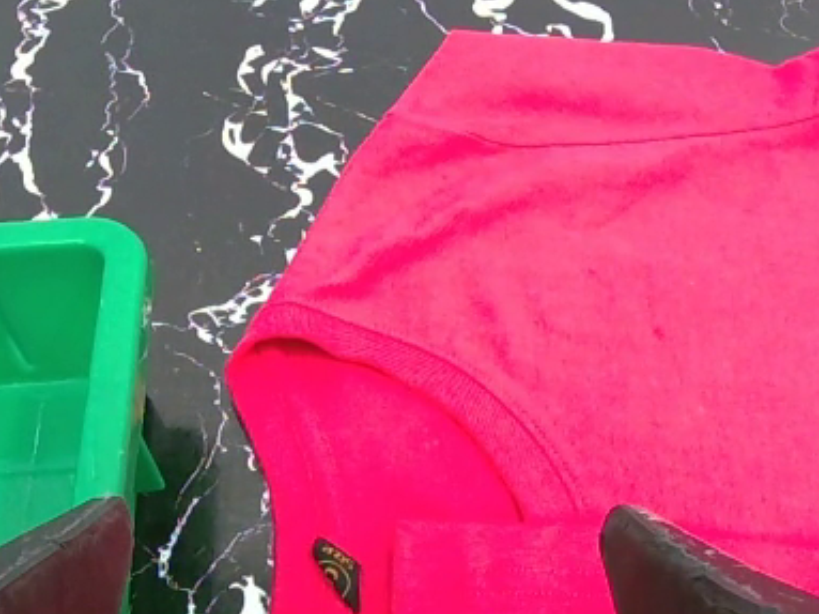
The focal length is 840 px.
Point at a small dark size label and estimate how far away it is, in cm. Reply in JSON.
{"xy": [338, 568], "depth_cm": 23.5}
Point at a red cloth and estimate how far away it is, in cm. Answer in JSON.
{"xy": [732, 296], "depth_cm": 29.8}
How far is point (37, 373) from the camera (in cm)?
27.4
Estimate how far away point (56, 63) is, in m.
0.377
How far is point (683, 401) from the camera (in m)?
0.274
